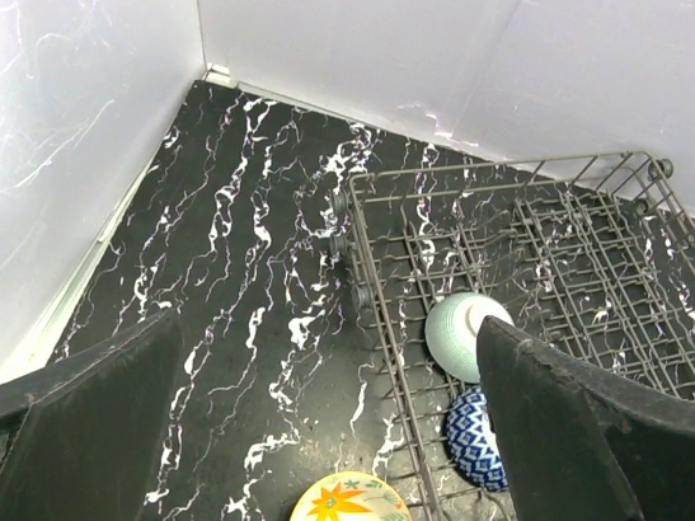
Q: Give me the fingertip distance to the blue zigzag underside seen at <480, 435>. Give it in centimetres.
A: 43.8cm
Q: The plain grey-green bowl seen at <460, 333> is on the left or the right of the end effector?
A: Right
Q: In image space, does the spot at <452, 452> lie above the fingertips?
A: No
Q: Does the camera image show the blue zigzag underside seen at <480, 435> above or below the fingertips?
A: Below
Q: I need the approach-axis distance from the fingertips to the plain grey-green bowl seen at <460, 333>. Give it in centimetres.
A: 22.0cm
